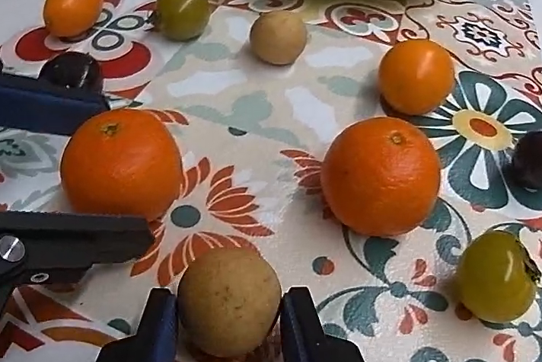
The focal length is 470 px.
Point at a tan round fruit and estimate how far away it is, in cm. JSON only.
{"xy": [228, 301], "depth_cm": 11.4}
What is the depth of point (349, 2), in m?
0.261
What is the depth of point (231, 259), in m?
0.121
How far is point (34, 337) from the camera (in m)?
0.131
